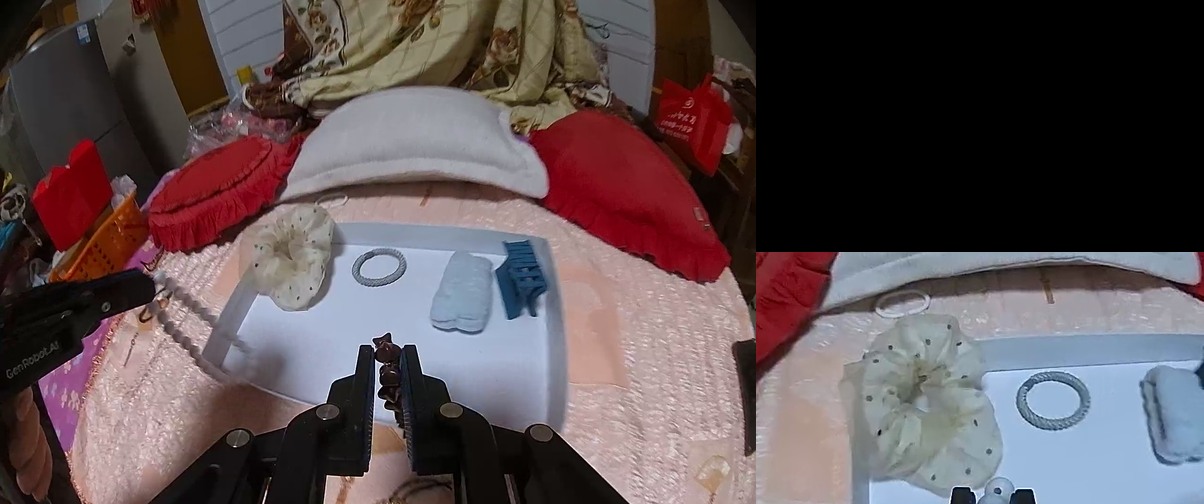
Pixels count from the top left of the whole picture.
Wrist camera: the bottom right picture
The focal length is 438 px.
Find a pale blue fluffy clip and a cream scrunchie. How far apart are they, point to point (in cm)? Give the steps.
Pale blue fluffy clip: pixel (1179, 419), depth ≈ 30.0 cm
Cream scrunchie: pixel (924, 408), depth ≈ 29.3 cm
Gap across the image ≈ 18.4 cm
Depth gap = 30.0 - 29.3 = 0.7 cm
Distance = sqrt(gap across the image^2 + depth gap^2) = sqrt(18.4^2 + 0.7^2) = 18.4 cm
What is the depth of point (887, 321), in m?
0.397
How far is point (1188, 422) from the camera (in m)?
0.298
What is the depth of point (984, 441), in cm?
29.4
